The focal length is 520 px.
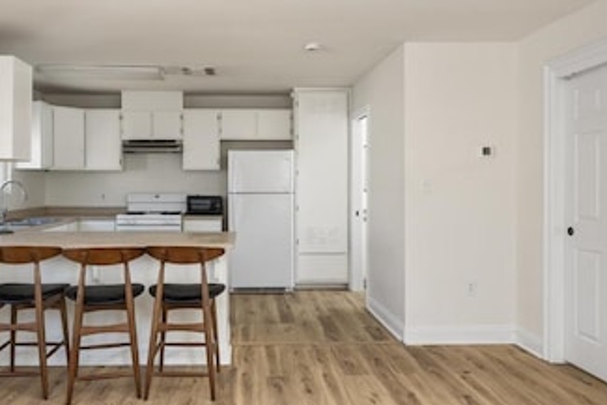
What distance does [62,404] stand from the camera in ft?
9.36

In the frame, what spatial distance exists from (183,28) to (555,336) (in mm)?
3410

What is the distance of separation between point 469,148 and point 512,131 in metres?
0.36

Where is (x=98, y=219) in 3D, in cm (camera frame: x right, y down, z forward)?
(-234, 19, 572)

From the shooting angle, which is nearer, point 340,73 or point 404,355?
point 404,355

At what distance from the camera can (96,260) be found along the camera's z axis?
9.57 feet

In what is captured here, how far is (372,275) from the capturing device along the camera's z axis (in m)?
5.22

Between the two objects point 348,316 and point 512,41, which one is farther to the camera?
point 348,316

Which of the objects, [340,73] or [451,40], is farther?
[340,73]

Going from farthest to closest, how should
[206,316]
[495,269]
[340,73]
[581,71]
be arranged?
[340,73] > [495,269] > [581,71] > [206,316]

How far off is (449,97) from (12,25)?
3283mm

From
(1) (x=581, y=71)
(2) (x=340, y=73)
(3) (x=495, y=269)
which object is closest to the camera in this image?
(1) (x=581, y=71)

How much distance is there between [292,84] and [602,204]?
335cm

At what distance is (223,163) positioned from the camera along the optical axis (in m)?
6.38

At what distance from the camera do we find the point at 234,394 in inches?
121

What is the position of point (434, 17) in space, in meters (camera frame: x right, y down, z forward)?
(0.86, -1.24, 3.56)

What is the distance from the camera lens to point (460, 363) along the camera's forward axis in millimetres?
3775

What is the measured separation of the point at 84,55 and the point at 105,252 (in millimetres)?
2226

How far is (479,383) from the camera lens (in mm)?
3392

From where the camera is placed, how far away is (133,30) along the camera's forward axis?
12.1 ft

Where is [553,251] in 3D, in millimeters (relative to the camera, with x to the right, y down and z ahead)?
(1721, 334, 3842)

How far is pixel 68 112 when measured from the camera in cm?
566

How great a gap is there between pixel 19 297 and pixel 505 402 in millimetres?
2866
